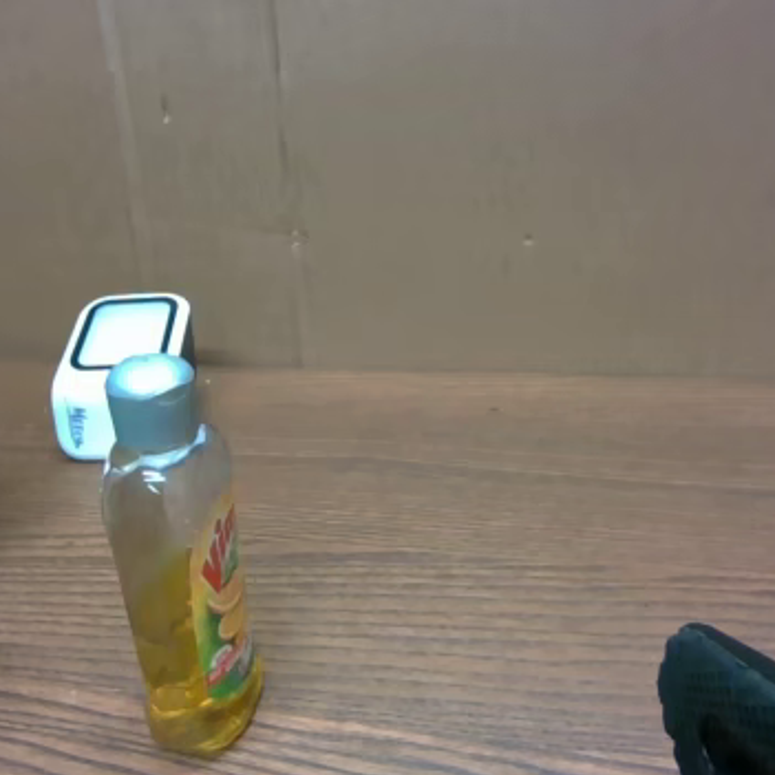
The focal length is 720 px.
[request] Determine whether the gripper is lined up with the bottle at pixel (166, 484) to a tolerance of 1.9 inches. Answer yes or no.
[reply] No
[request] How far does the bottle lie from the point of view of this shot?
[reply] 9.8 inches
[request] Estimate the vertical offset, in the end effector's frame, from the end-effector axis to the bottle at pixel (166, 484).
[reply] Down: 2.4 inches
